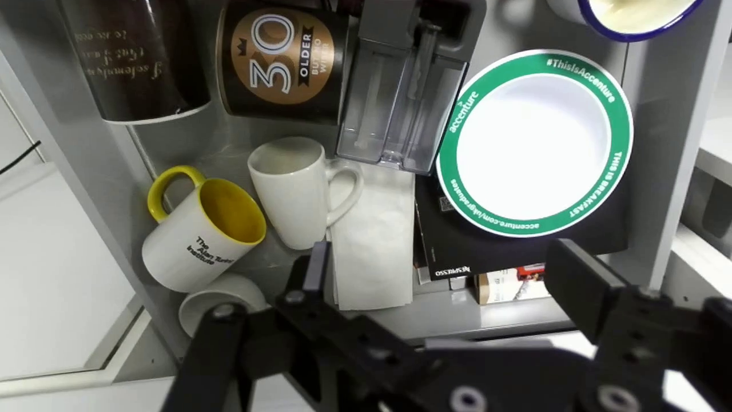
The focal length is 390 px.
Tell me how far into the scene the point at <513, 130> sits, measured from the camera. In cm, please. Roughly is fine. The depth is 36 cm.
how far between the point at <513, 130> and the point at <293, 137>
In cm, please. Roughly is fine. Just about 21 cm.
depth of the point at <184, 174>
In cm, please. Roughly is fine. About 41 cm.
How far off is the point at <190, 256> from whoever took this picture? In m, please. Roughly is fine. I'd estimate 0.37 m.
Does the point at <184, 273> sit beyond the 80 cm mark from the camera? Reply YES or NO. NO
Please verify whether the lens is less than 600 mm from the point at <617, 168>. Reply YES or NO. YES
